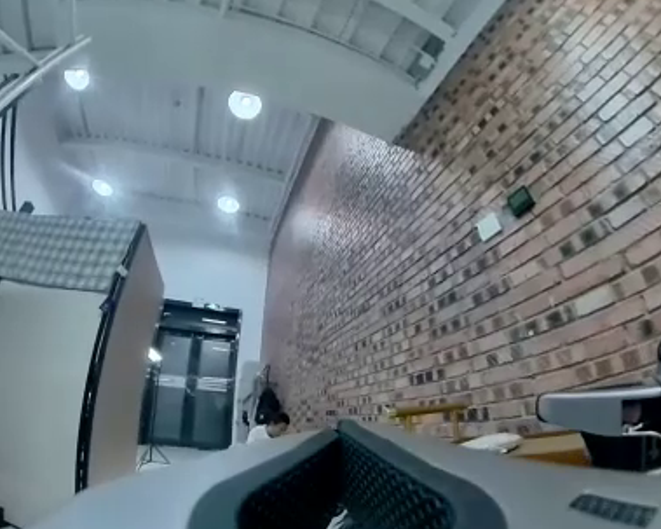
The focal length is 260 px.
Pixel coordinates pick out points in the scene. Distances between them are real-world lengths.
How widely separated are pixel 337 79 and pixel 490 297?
1488 millimetres

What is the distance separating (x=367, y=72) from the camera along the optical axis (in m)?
1.438

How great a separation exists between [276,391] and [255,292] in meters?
2.835

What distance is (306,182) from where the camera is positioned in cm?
419.5

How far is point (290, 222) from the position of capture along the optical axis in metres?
4.729

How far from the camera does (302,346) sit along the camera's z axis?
2.737 meters

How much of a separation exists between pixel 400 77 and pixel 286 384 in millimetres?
3246

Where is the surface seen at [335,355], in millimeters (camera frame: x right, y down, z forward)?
(40, 699, 1954)

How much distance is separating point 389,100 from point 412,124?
0.214 m

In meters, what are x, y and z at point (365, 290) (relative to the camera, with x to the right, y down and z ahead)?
(0.235, 0.174, 1.757)

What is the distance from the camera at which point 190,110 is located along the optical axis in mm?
4159

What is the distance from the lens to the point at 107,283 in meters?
1.150

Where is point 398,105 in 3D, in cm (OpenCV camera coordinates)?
(43.5, -104.7, 159.6)

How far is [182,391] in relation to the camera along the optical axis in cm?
441.2

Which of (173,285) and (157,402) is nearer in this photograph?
(157,402)

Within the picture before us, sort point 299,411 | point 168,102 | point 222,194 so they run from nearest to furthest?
point 299,411 < point 168,102 < point 222,194

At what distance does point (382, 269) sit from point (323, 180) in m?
2.036

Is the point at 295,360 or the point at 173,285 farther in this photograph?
the point at 173,285

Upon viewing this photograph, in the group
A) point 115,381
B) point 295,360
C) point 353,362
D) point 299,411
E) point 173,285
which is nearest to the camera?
point 115,381

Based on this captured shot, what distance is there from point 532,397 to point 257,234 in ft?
21.831

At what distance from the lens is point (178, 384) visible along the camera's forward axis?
445.6cm

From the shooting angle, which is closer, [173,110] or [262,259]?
[173,110]

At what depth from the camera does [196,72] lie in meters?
1.359
